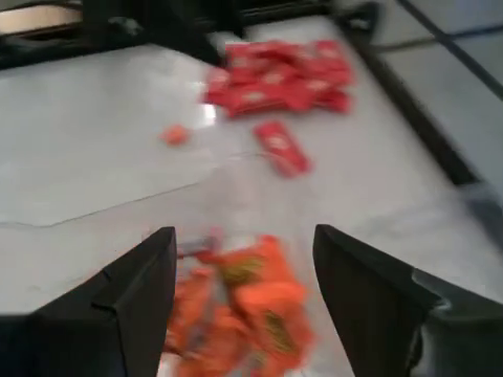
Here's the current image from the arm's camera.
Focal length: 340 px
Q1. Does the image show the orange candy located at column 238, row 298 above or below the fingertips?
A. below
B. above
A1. A.

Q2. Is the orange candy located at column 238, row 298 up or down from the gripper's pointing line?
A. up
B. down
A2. B.

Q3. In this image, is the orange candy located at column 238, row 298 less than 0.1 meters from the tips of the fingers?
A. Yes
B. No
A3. B.

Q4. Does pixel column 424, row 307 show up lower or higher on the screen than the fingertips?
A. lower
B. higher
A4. A.

